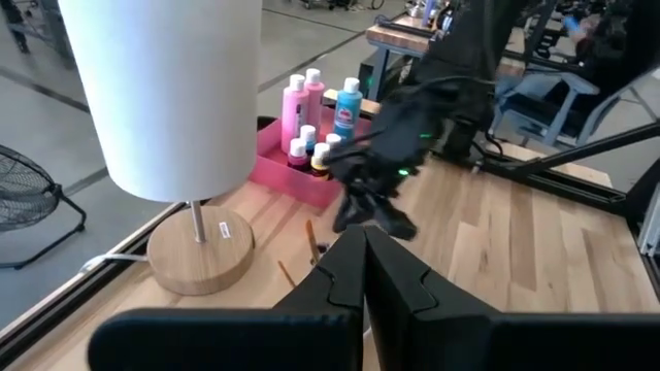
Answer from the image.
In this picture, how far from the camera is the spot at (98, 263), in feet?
About 1.4ft.
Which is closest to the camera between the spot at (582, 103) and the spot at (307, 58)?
The spot at (582, 103).
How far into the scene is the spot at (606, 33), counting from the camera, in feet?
About 4.4ft.
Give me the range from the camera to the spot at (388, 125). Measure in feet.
About 1.2ft.
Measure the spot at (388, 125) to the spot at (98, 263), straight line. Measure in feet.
About 1.4ft.
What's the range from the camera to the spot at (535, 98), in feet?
About 6.5ft.
